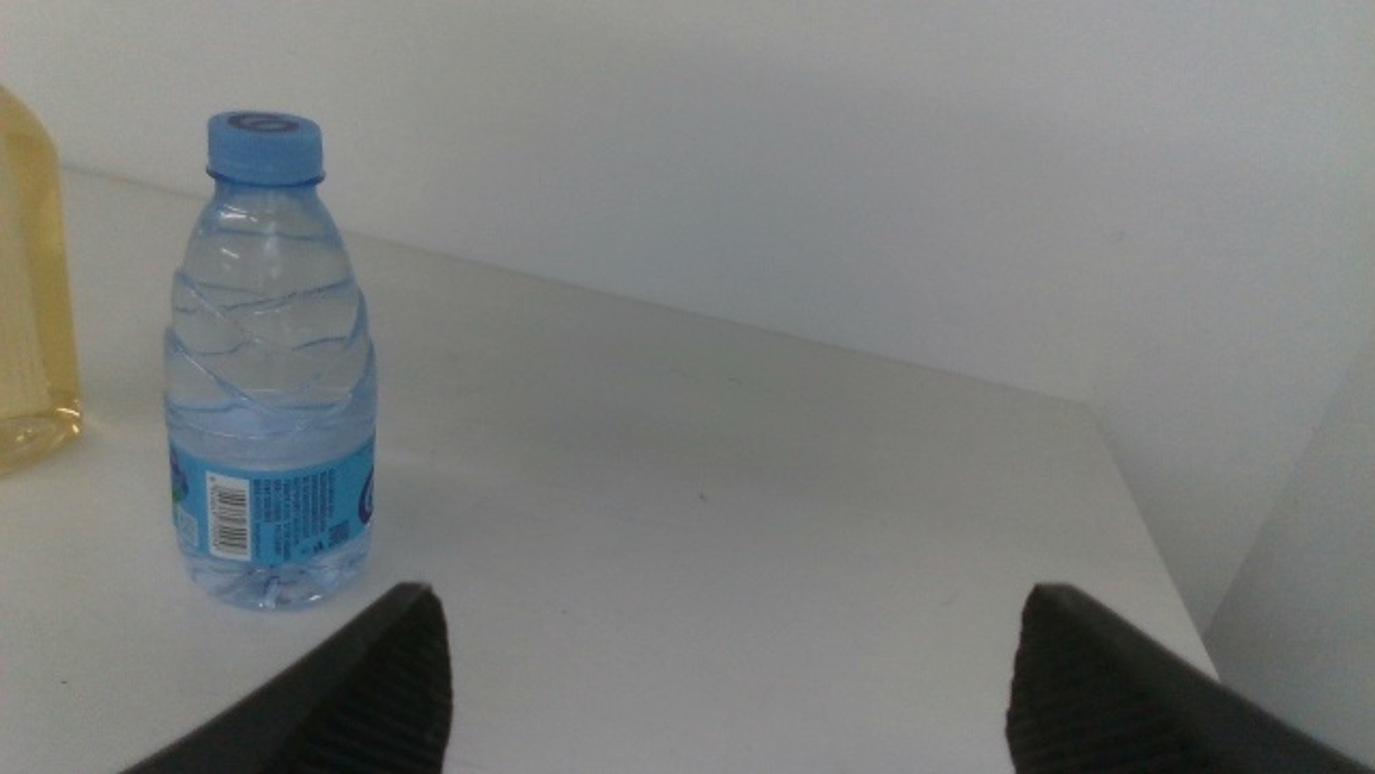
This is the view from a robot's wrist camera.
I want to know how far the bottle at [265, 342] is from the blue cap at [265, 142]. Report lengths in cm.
Roughly 6.1cm
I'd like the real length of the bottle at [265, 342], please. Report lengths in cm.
Roughly 16.6cm
